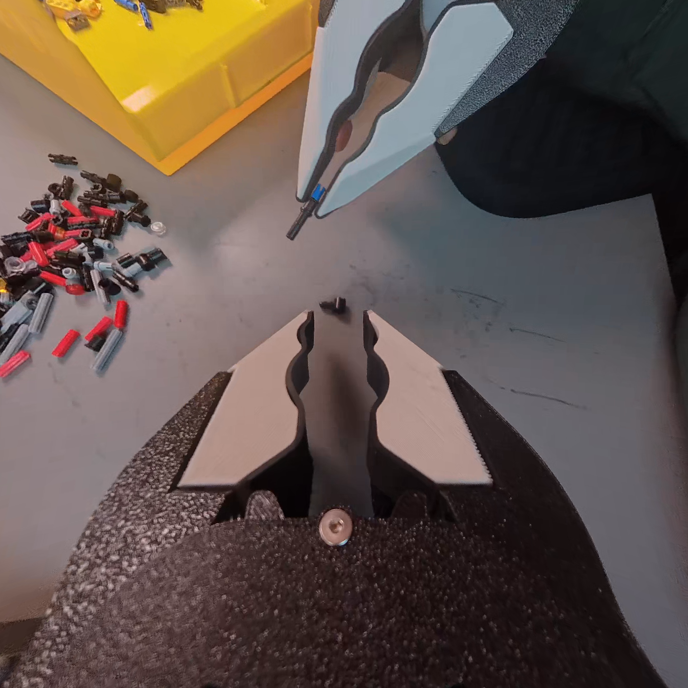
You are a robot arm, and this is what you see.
From the spot at pixel 176,286, how far is the spot at pixel 210,501 (centimetres)? Reply in plain English.
Answer: Just about 15.2 cm.
Is the spot at pixel 133,486 nearer than 9.5 cm to the camera or not? Return a boolean.
Answer: True
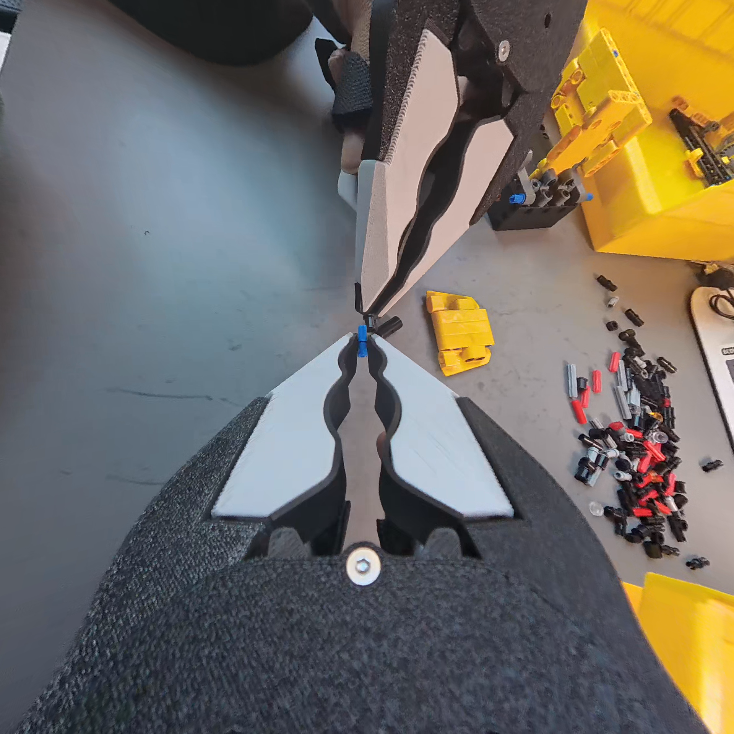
From the spot at pixel 622,160, how far is the spot at pixel 241,229 (centimetres)? Reply in plain English.
Answer: Just about 25.9 cm.
Is the spot at pixel 71,341 nearer than 9 cm to the camera or not? Return a boolean.
Answer: False
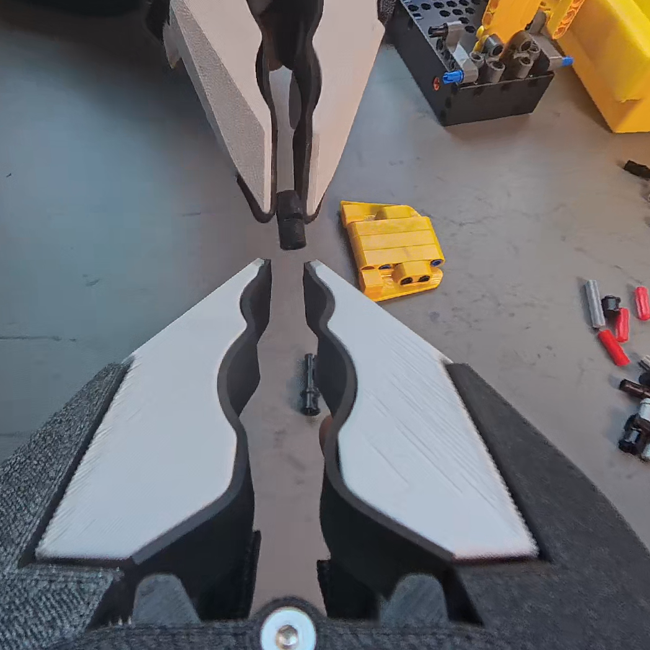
From the spot at pixel 567,257, how far is the spot at pixel 411,157 (centimetres)? Reply in plain English.
Answer: Just about 9.0 cm.
Is the spot at pixel 516,294 nearer than 50 cm to the camera or not? Return a boolean.
Answer: True
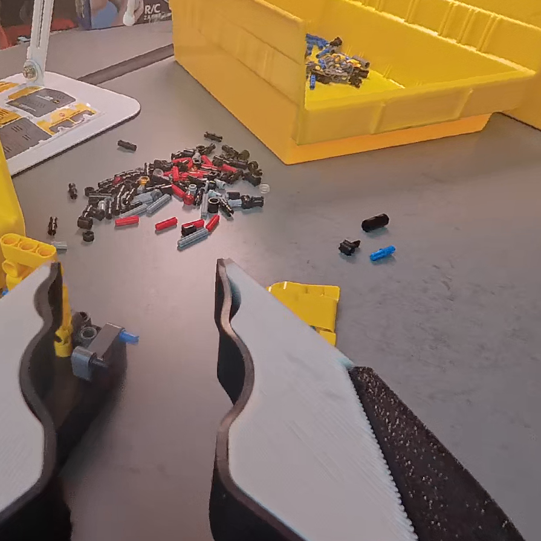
From the spot at pixel 335,134, how far is the spot at pixel 206,81 (centimetres)? Reply in plain English.
Answer: Just about 18.2 cm.
Is the spot at pixel 314,182 nearer than 20 cm to the camera or not? Return a boolean.
Answer: False
